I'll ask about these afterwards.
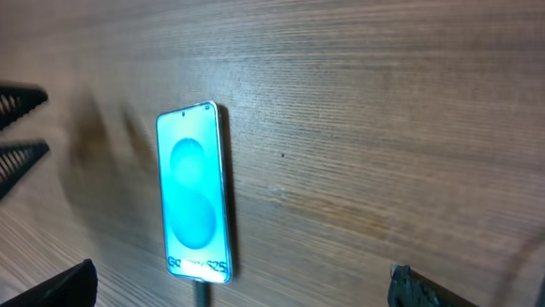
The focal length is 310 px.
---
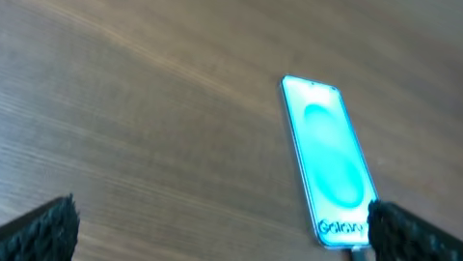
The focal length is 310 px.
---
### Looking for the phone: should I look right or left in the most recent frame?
right

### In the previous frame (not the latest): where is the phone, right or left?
left

